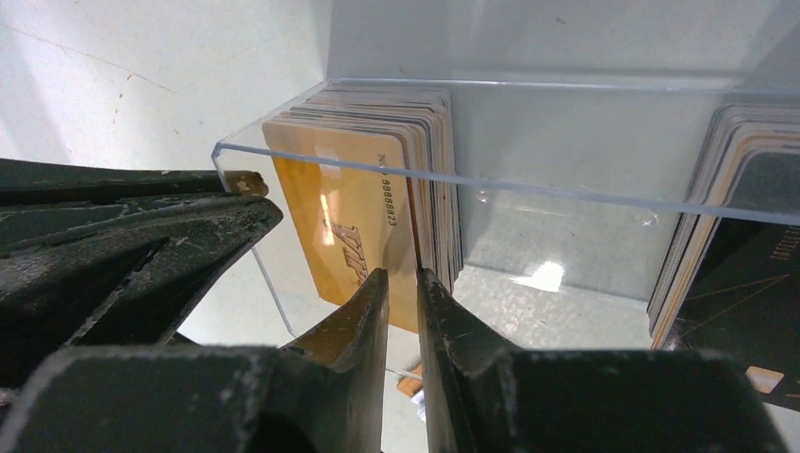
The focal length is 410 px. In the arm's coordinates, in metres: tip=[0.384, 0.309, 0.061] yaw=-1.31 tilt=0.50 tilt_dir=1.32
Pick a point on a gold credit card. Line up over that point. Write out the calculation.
Gold credit card: pixel (348, 203)
Spot straight below the gripper: (401, 274)
Error right in the picture ≈ -0.018 m
Error up in the picture ≈ 0.029 m
Picture right, in the arm's axes = (cos(yaw), sin(yaw)) = (cos(-1.31), sin(-1.31)) = (0.258, -0.966)
Picture up, in the arm's axes = (-sin(yaw), cos(yaw)) = (0.966, 0.258)
Move = error right × picture right + error up × picture up = -0.018 × (0.258, -0.966) + 0.029 × (0.966, 0.258) = (0.023, 0.025) m
Target = tip + move = (0.384, 0.309) + (0.023, 0.025) = (0.407, 0.334) m
Distance to move = √(0.023² + 0.025²) = 0.034 m
Lined up already (within 0.02 m)? 0.034 ≥ 0.02, so no
